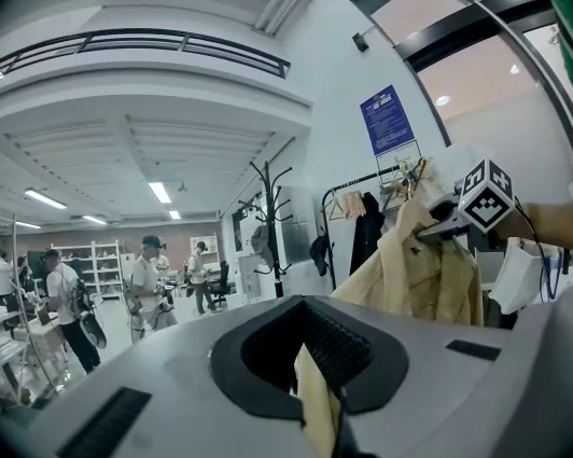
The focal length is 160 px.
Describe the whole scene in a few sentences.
A wide-angle view from a gripper looks across a bright indoor workspace with white walls, ceiling lights and a railing above. On the right, a pale yellow garment hangs from a hanger near a clothes rack, next to a device bearing a cube with black-and-white markers. On the left, several people stand among tables and equipment, with white shelves behind them.
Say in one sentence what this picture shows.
A gripper-mounted camera looks out over a busy indoor workspace, with a pale yellow garment on a hanger to the right and several people working to the left.
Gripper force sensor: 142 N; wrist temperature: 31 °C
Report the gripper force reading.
The gripper force reading is 142 N.
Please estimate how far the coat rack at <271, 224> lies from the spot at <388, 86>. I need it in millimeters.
1256
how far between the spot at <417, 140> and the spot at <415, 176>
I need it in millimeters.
339
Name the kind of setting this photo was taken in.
It's a bright indoor workspace that looks like a lab or workshop.
